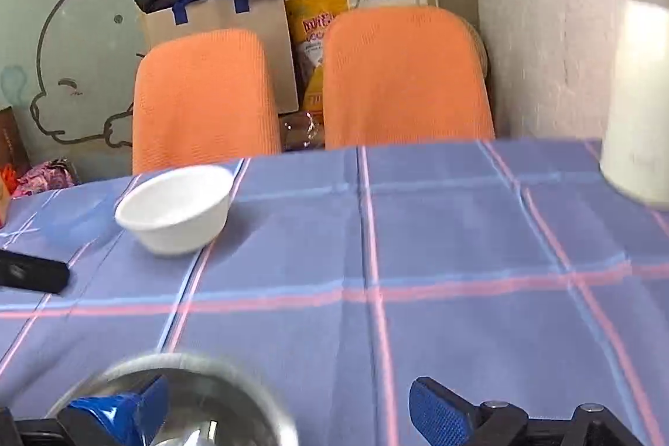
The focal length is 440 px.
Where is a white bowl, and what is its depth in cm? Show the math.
Location: (185, 225)
Edge pixels: (126, 229), (229, 195)
Apparent span = √((229 − 126)² + (229 − 195)²) = 108 px
Real span ≈ 9.7 cm
Depth = focal length × real span ÷ apparent span = 440 × 9.7 ÷ 108 = 39.5 cm
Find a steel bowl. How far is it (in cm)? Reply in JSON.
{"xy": [243, 442], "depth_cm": 20.6}
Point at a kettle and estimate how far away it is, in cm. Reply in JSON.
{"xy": [654, 104], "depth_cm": 30.4}
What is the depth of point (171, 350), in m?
0.30
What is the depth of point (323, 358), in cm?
27.1
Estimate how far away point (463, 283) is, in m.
0.30
